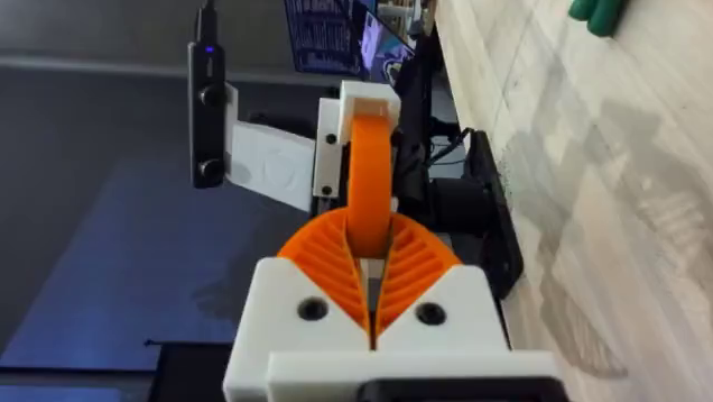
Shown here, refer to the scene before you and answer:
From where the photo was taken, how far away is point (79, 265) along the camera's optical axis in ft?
7.769

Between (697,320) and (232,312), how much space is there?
2.332 m

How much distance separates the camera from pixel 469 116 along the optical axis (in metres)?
0.584

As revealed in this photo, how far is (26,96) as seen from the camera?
308.6 centimetres

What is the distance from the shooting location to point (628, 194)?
9.83 inches

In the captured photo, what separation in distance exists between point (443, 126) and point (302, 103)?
2551mm

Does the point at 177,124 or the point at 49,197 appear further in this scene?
the point at 177,124

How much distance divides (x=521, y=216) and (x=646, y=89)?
0.179 meters

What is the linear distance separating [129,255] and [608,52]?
8.723ft

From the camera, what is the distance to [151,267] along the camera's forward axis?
2.399 m

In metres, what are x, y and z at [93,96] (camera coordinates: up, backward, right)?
(0.804, -3.147, -2.008)

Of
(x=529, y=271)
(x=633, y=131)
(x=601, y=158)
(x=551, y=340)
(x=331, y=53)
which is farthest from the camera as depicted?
(x=331, y=53)

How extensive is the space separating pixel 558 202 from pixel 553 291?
7.2cm

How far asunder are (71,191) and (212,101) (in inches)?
111.87

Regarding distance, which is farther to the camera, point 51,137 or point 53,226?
point 51,137

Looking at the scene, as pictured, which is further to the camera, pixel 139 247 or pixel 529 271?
pixel 139 247

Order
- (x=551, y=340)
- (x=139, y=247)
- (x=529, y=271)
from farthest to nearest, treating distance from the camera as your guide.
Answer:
(x=139, y=247) > (x=529, y=271) > (x=551, y=340)

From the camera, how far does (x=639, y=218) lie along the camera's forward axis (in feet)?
0.783

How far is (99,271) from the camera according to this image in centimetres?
236.0

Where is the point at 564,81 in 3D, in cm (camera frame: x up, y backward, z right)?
(9.8, -33.0, 17.0)

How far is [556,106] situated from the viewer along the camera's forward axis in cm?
34.1

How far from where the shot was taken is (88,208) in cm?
258.0

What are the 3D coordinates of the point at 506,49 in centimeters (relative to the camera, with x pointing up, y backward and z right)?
(17.1, -46.0, 17.0)
